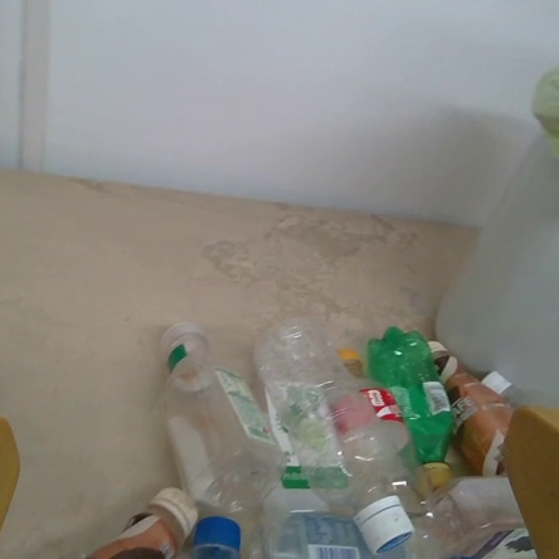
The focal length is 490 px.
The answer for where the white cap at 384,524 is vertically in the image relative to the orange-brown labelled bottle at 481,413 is down.
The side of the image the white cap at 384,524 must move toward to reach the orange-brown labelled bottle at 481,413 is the right.
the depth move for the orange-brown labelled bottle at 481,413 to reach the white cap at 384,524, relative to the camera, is closer
